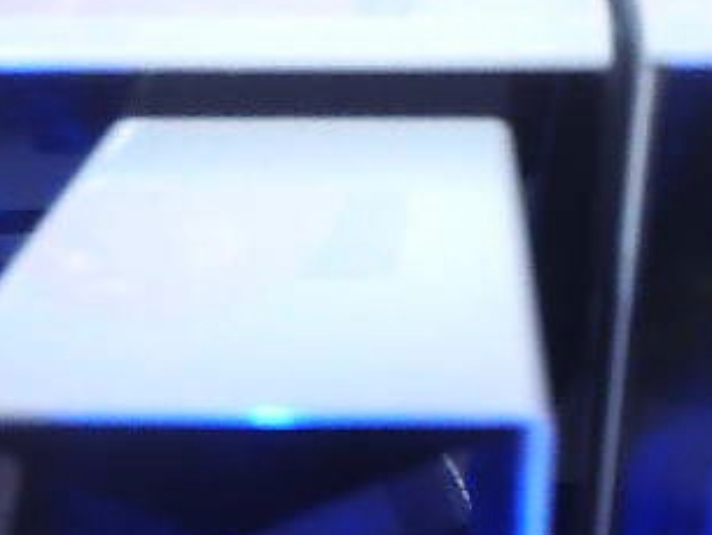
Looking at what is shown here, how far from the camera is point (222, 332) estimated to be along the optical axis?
6.2 centimetres

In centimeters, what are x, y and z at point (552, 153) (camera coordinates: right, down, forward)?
(1.6, -0.9, 8.3)

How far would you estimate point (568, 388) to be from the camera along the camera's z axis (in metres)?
0.100

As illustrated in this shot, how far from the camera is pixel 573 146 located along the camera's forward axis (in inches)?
3.26

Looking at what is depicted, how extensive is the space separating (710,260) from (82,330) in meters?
0.051

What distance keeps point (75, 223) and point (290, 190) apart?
0.047 feet

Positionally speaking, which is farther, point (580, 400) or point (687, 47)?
point (580, 400)

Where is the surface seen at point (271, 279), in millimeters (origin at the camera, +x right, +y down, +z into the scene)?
(-5, 1, 66)

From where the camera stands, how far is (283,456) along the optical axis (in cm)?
5.8

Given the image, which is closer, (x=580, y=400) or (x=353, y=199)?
(x=353, y=199)

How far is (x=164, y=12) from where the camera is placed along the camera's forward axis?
0.084 metres

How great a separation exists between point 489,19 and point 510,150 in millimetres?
11

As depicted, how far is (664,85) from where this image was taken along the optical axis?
77mm

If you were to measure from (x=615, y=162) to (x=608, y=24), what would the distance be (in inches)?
0.43

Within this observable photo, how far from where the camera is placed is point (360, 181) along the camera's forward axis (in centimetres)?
7.4

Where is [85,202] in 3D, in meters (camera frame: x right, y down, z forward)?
(-0.019, -0.005, 0.075)

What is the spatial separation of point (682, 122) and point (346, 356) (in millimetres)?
36

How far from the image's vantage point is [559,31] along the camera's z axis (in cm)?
7.8

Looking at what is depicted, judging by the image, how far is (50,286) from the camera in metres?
0.067

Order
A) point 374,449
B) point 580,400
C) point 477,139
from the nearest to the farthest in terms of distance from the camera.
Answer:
point 374,449
point 477,139
point 580,400

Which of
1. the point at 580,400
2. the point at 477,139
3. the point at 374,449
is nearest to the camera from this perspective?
the point at 374,449

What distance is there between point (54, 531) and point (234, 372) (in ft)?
0.048

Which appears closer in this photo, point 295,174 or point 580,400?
point 295,174
